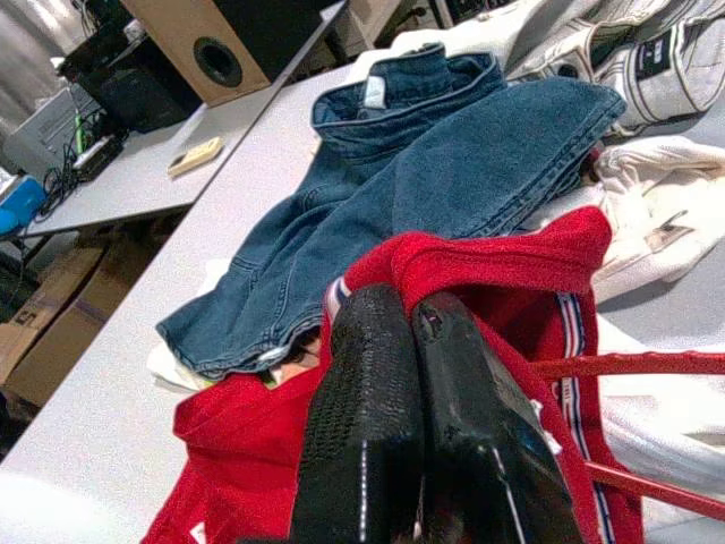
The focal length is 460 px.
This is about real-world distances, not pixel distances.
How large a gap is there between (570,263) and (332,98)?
39.9 centimetres

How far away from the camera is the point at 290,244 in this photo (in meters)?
0.412

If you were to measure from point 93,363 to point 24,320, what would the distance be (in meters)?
0.818

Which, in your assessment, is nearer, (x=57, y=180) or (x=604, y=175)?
(x=604, y=175)

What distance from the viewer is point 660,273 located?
26.0cm

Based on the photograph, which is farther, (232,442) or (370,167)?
(370,167)

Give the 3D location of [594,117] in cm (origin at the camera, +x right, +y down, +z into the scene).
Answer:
(13.5, -9.2, 26.7)

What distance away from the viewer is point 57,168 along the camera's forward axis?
121.3 cm

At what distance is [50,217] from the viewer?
110.9cm

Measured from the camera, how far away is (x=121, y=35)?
1021 millimetres

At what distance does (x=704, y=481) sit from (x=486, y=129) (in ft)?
0.711

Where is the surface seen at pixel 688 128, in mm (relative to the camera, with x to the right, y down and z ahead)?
(249, -111, 348)

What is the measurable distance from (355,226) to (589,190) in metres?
0.169

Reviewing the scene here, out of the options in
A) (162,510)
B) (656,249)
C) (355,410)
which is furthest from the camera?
(162,510)

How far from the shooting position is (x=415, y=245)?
90mm

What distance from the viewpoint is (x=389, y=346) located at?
68 millimetres

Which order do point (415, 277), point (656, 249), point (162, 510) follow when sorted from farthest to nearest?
point (162, 510)
point (656, 249)
point (415, 277)

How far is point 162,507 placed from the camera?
36.1 centimetres

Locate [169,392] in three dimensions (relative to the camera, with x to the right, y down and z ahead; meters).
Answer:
(-0.198, 0.121, 0.461)

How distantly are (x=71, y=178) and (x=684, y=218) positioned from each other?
1.318 meters

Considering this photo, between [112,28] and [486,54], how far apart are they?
3.225 feet

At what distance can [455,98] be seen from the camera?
13.60 inches

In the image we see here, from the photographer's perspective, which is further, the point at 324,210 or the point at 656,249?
the point at 324,210
